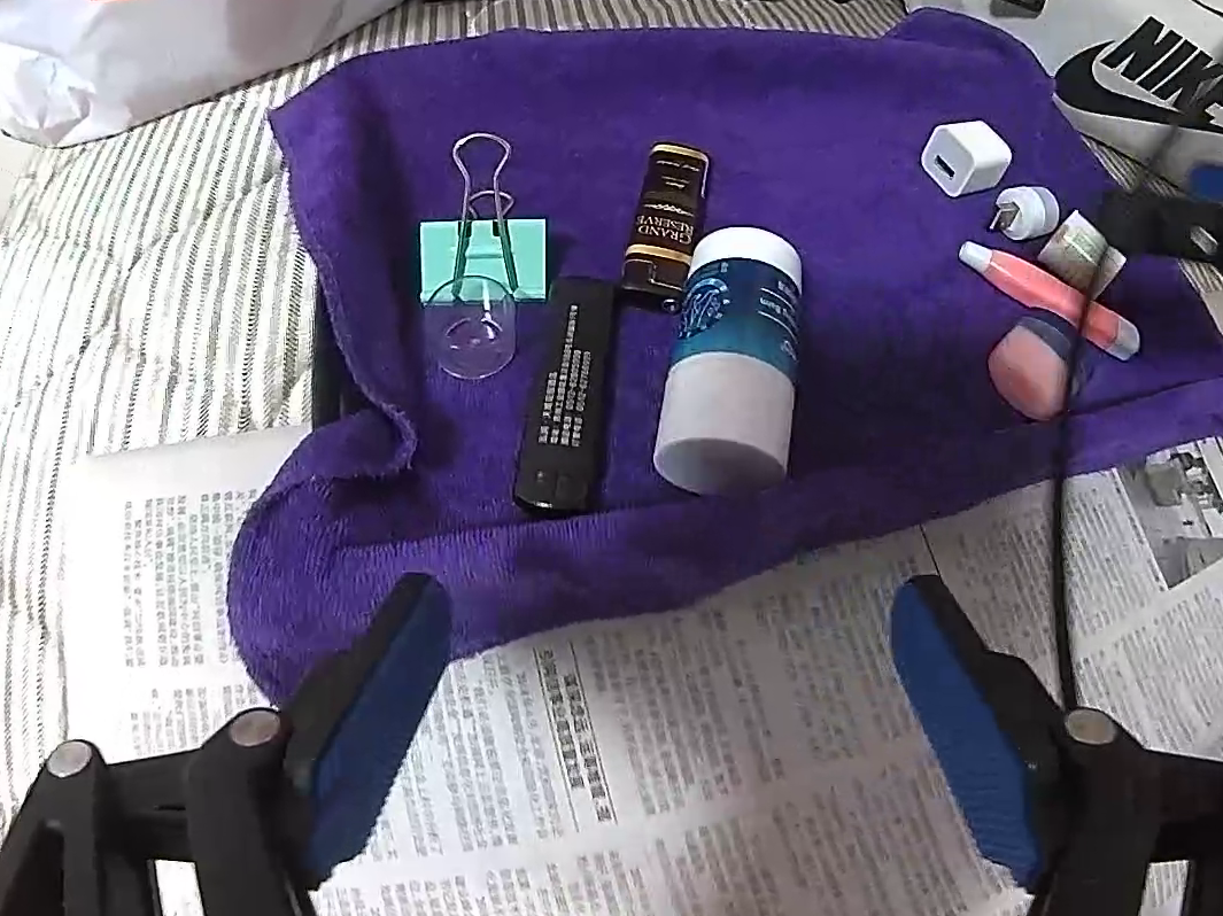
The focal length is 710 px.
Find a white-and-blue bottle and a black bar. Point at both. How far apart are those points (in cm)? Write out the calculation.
White-and-blue bottle: pixel (735, 361), depth ≈ 18.4 cm
Black bar: pixel (569, 395), depth ≈ 19.8 cm
Difference across the image ≈ 4.7 cm
Depth difference = 19.8 − 18.4 = 1.4 cm
Distance = √(difference across the image² + depth difference²) = √(4.7² + 1.4²) = 4.9 cm
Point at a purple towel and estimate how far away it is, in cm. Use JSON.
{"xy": [798, 119], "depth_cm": 29.6}
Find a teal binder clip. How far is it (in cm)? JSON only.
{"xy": [485, 257], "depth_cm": 21.7}
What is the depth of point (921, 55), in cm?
29.9
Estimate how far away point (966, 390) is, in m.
0.235
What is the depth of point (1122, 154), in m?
0.360
